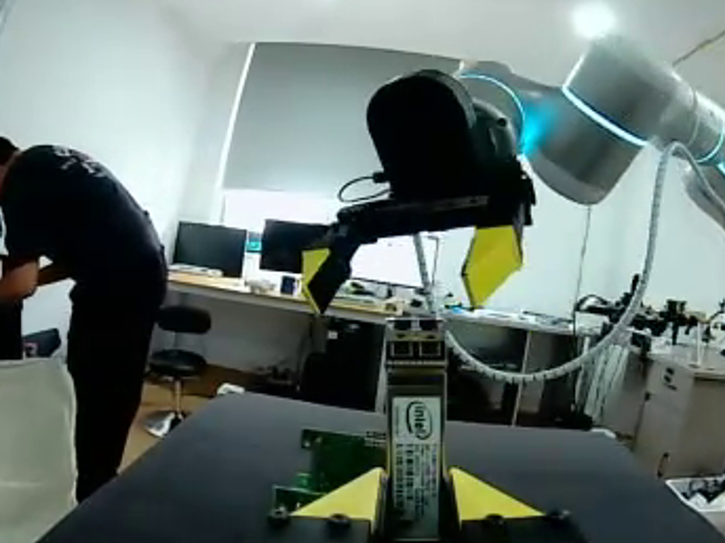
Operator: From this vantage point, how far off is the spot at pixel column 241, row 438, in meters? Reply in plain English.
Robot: The estimated depth of the spot at pixel column 241, row 438 from the camera is 0.55 m.
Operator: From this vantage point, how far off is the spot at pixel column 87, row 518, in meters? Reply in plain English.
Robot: The estimated depth of the spot at pixel column 87, row 518 from the camera is 0.30 m.
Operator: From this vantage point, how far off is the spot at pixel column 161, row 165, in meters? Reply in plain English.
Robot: The estimated depth of the spot at pixel column 161, row 165 from the camera is 2.86 m.
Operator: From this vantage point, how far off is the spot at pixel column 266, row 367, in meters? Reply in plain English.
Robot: The estimated depth of the spot at pixel column 266, row 367 from the camera is 3.01 m.
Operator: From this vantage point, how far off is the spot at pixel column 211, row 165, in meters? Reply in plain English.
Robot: The estimated depth of the spot at pixel column 211, row 165 from the camera is 3.24 m.
